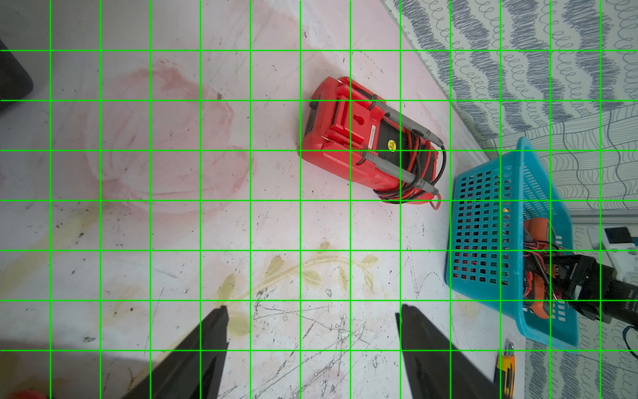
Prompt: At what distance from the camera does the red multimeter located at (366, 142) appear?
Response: about 0.225 m

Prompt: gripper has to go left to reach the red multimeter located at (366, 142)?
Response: no

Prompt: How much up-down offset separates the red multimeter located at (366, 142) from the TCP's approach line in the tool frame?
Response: 0.030 m up

